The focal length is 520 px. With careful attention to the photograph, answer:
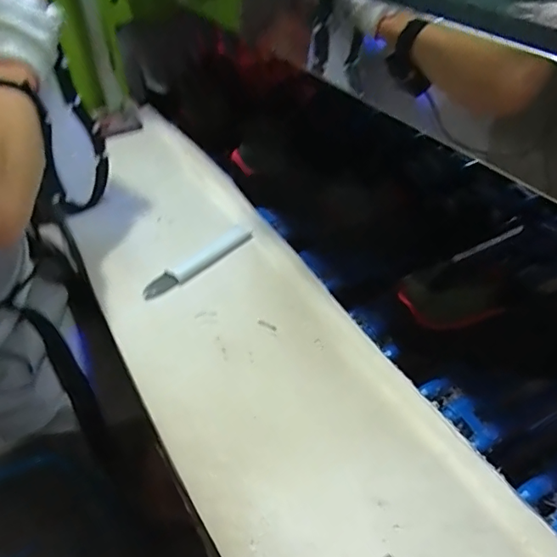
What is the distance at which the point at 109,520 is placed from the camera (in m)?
1.017

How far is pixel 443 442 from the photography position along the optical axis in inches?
18.22

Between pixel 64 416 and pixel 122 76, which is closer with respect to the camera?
pixel 64 416

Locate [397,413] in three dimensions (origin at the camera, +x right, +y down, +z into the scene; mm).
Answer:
(112, 127, 484)

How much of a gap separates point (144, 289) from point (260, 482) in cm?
27.2

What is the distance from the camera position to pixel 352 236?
29.26 inches

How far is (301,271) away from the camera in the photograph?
65.1 cm

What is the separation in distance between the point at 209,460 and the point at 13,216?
264 mm

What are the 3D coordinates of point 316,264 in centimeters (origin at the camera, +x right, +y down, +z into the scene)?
(5.5, -2.1, 75.8)

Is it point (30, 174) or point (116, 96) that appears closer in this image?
point (30, 174)

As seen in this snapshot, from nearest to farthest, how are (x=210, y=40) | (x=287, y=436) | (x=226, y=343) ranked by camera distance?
(x=287, y=436), (x=226, y=343), (x=210, y=40)

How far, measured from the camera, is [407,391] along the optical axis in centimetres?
50.6

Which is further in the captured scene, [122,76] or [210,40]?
[210,40]

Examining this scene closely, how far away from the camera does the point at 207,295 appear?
601mm

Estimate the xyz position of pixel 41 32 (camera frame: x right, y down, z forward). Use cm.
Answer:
(-26.3, -27.3, 57.4)

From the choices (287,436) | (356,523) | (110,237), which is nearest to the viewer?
(356,523)

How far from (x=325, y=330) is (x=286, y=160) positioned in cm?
35.9

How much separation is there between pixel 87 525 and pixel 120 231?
64.3 centimetres

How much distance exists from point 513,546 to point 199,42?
107.2cm

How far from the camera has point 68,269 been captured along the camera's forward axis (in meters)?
0.853

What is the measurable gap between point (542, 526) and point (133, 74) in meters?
1.021

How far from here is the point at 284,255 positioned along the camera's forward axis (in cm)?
67.0

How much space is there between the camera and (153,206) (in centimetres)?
74.5
